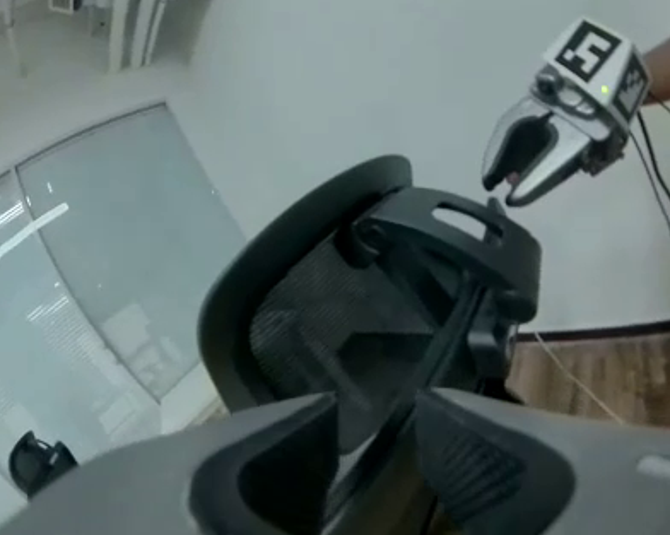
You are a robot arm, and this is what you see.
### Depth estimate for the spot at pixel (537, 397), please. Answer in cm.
83.0 cm

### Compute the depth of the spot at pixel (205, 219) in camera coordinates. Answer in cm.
160.6 cm

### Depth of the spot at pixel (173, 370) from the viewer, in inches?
53.4 in

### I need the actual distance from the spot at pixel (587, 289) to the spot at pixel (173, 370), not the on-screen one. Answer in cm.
213.8 cm

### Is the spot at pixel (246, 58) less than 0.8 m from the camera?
no

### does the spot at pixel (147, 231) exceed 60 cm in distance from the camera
yes

